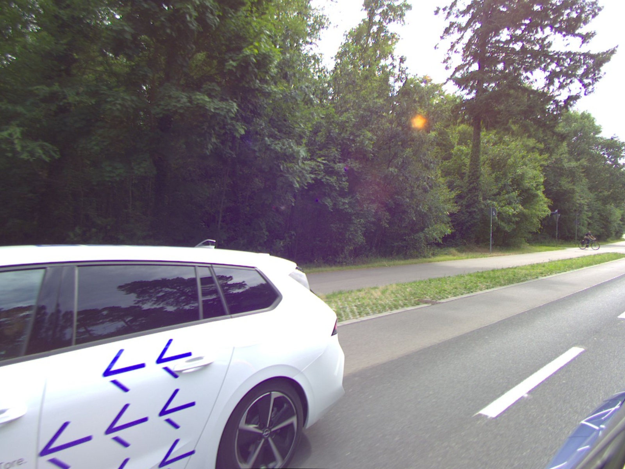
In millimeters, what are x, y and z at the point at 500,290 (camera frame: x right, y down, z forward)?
(4995, 1440, 10809)

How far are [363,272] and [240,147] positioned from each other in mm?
6001

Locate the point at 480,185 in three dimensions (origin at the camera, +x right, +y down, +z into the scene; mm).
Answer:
(11911, -3404, 28658)

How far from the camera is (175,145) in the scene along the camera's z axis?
11.6m

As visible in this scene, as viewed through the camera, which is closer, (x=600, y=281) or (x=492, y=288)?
(x=492, y=288)

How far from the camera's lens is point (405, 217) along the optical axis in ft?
65.3

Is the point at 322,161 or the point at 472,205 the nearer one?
the point at 322,161

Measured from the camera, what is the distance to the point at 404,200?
716 inches

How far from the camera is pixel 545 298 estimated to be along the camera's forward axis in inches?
378

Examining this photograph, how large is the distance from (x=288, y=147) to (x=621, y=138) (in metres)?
70.5

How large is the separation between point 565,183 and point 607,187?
2209 centimetres

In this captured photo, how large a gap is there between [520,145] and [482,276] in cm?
2705

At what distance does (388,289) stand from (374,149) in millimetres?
8977

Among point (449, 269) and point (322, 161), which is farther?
point (449, 269)

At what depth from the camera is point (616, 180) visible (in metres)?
59.2

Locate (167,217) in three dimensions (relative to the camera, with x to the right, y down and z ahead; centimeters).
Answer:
(-584, -66, 1520)

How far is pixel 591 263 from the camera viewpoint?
809 inches

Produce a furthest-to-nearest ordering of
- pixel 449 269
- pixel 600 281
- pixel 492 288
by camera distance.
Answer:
pixel 449 269
pixel 600 281
pixel 492 288

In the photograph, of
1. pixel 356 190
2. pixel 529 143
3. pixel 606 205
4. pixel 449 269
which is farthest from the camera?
pixel 606 205

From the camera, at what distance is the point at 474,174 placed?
28745mm

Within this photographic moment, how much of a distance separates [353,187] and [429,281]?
20.3ft

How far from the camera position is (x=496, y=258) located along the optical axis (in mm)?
21804

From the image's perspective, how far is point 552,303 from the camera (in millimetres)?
8917
